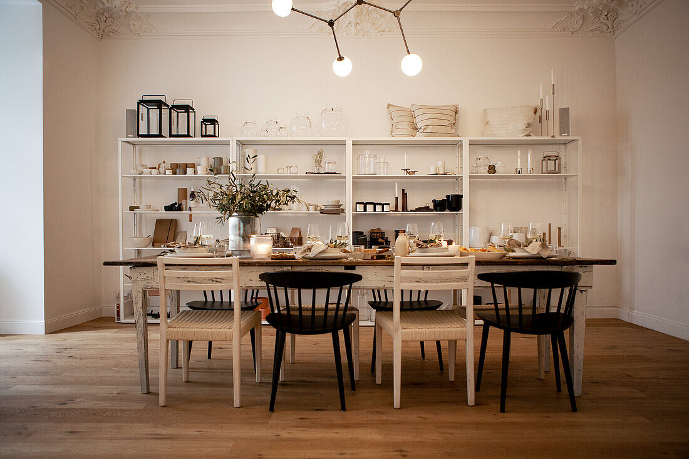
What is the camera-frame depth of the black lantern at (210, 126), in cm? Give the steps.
Edges: (209, 115), (209, 137)
Physical size across the line of sight ≈ 25.0 cm
Apparent size = 137 − 115 = 22 px
Focal length ≈ 410 px
Distance = focal length × physical size ÷ apparent size = 410 × 25.0 ÷ 22 = 465.9 cm
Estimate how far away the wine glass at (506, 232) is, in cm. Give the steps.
Edges: (509, 223), (504, 244)
Physical size across the line of sight ≈ 16.7 cm
Apparent size = √((509 − 504)² + (244 − 223)²) = 22 px
Distance = focal length × physical size ÷ apparent size = 410 × 16.7 ÷ 22 = 311.2 cm
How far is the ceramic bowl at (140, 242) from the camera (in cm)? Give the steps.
Edges: (130, 241), (152, 240)
Physical size across the line of sight ≈ 24.3 cm
Apparent size = √((152 − 130)² + (241 − 240)²) = 22 px
Distance = focal length × physical size ÷ apparent size = 410 × 24.3 ÷ 22 = 452.9 cm
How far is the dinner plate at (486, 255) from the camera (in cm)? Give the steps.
Edges: (460, 255), (506, 254)
Physical size across the line of sight ≈ 28.2 cm
Apparent size = √((506 − 460)² + (255 − 254)²) = 46 px
Distance = focal length × physical size ÷ apparent size = 410 × 28.2 ÷ 46 = 251.3 cm
